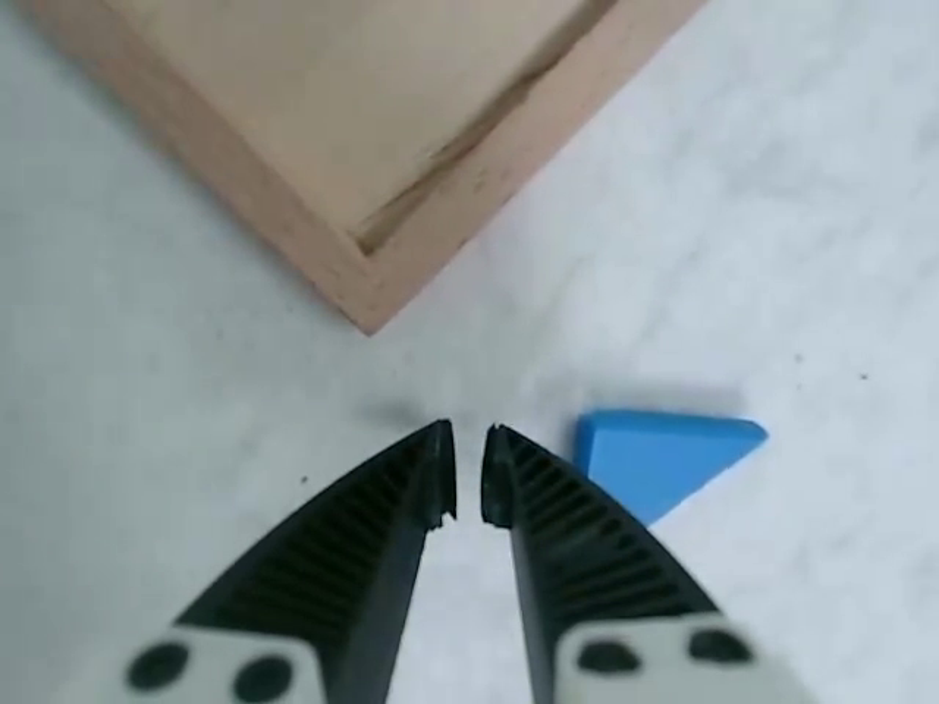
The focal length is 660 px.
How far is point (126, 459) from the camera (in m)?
0.125
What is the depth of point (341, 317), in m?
0.120
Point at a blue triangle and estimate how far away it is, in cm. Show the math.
Pixel: (656, 452)
Endpoints: (665, 514), (672, 413)
Span in pixels = sqrt((672 - 665)**2 + (514 - 413)**2) = 101 px
Actual span ~ 1.9 cm
Depth = focal length * actual span / span in pixels = 660 * 1.9 / 101 = 12.4 cm
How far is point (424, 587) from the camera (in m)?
0.134
